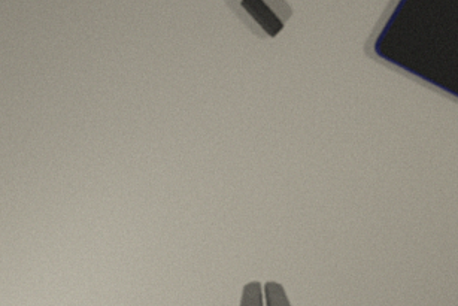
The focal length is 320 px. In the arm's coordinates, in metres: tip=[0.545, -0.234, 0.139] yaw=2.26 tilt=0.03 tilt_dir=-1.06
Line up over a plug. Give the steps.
Plug: pixel (258, 9)
Where the gripper would land: (252, 116)
Offset right in the image ≈ 0.003 m
Offset up in the image ≈ 0.088 m
Image right, in the arm's axes = (cos(yaw), sin(yaw)) = (cos(2.26), sin(2.26)) = (-0.636, 0.772)
Image up, in the arm's axes = (-sin(yaw), cos(yaw)) = (-0.772, -0.636)
Move = offset right × image right + offset up × image up = 0.003 × (-0.636, 0.772) + 0.088 × (-0.772, -0.636) = (-0.070, -0.054) m
Goal = tip + move = (0.545, -0.234) + (-0.070, -0.054) = (0.475, -0.288) m
Length of the move = √((-0.070)² + (-0.054)²) = 0.088 m
Lined up before moving (within 0.02 m)? 0.088 ≥ 0.02, so no
